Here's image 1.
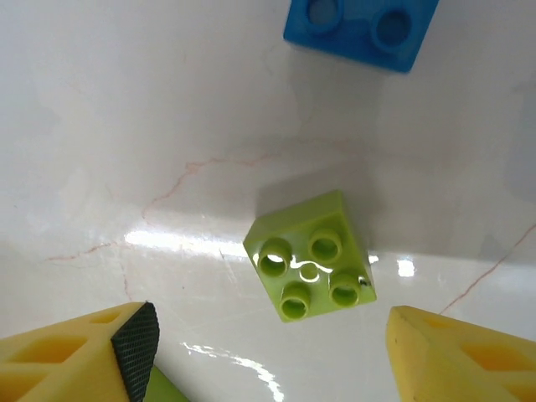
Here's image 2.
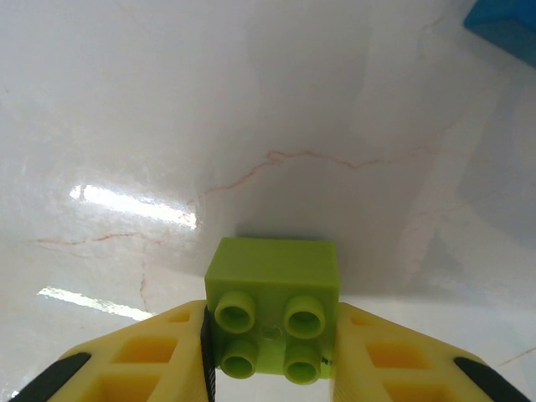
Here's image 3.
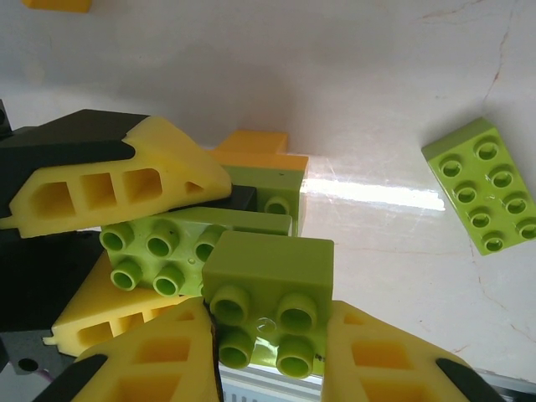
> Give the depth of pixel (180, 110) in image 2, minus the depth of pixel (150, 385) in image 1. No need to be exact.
-63 mm
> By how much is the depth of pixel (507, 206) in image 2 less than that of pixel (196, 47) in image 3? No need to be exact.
94 mm
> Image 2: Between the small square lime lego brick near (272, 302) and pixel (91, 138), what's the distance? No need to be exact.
Approx. 66 mm
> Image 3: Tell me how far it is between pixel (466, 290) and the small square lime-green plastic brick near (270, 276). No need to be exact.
Approx. 185 mm
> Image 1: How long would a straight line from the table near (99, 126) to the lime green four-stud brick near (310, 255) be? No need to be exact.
Approx. 86 mm
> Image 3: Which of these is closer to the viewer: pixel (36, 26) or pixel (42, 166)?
Pixel (42, 166)
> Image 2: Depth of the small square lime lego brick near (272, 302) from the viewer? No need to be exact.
Approx. 78 mm
